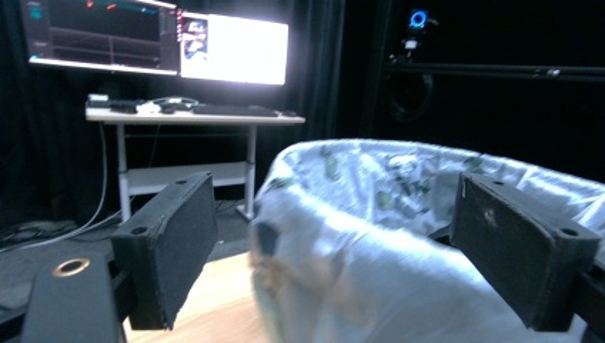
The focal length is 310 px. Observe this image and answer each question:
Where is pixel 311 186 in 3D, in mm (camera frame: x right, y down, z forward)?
(7, 11, 251)

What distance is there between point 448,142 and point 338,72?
56.3cm

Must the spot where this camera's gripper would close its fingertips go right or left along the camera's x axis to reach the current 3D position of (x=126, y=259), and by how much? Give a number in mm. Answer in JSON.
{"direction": "left", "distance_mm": 47}

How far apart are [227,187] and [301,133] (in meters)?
0.659

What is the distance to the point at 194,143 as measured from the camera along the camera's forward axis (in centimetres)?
192.2

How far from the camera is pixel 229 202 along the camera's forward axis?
223.2cm

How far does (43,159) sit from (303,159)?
1.940 m

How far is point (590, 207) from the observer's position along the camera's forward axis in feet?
0.729

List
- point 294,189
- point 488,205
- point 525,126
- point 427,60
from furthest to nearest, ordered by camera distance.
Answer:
point 427,60, point 525,126, point 294,189, point 488,205

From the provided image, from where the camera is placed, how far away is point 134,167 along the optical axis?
5.889ft

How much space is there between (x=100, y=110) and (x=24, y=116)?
644 mm

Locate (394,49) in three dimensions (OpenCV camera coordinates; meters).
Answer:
(0.421, -0.569, 1.426)

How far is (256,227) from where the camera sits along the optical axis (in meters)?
0.173

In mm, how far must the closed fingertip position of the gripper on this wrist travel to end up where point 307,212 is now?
36

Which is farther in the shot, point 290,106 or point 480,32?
point 290,106

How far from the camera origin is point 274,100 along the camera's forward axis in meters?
2.071

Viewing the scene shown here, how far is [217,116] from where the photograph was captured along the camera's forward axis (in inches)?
58.26

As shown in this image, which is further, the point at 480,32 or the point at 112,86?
the point at 112,86

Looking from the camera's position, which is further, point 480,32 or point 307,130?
point 307,130

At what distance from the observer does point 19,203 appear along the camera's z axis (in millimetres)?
1648

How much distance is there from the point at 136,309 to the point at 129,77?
1927 millimetres

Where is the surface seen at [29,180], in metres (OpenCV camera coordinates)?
(-1.467, 0.044, 1.645)

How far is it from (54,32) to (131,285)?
1.744 metres

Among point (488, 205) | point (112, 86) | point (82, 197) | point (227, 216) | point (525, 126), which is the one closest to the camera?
point (488, 205)

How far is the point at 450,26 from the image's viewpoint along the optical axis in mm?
1246

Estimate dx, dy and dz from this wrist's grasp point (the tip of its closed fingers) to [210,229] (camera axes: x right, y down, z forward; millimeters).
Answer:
(-38, 10, -18)

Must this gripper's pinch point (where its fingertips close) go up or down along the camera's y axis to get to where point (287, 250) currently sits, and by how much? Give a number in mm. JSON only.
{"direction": "down", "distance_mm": 31}
